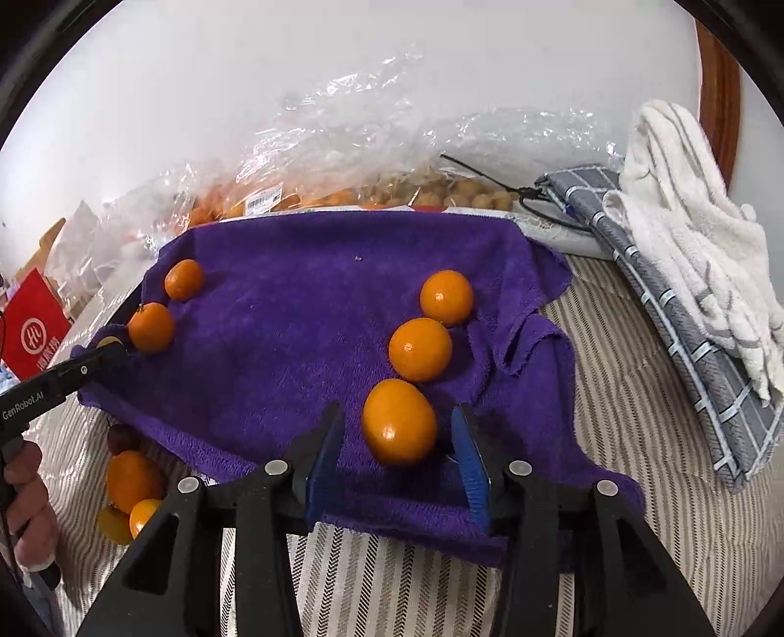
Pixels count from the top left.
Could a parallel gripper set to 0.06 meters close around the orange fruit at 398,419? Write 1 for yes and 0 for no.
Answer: 1
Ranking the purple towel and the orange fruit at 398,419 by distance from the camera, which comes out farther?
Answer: the purple towel
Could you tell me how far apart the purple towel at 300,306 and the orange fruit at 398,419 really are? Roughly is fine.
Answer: approx. 0.13 meters
